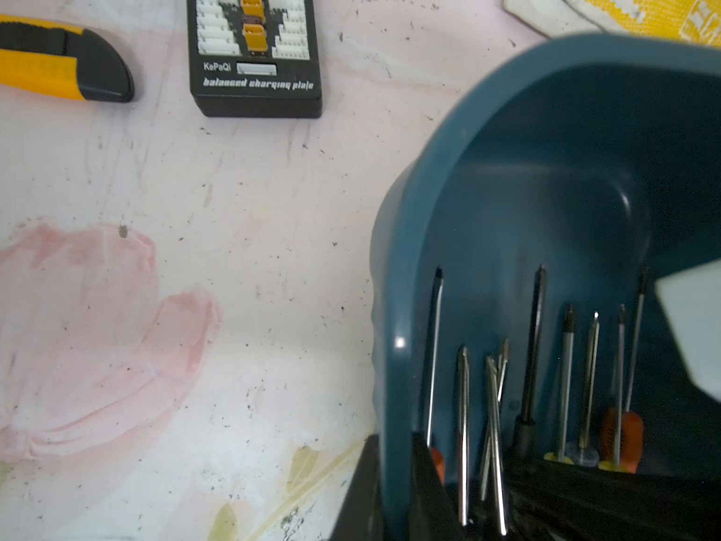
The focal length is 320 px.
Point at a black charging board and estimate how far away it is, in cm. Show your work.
Location: (249, 80)
Endpoints: (189, 59), (318, 59)
Span in pixels = 318 − 189 = 129 px
Real span ≈ 6.9 cm
Distance from the camera = focal length × real span / span in pixels = 320 × 6.9 / 129 = 17.1 cm
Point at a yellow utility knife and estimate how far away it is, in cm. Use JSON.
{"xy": [46, 57], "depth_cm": 15.7}
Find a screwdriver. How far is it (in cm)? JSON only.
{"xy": [524, 430], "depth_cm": 15.4}
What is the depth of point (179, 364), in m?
0.163
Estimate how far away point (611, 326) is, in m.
0.170
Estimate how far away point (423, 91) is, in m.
0.217
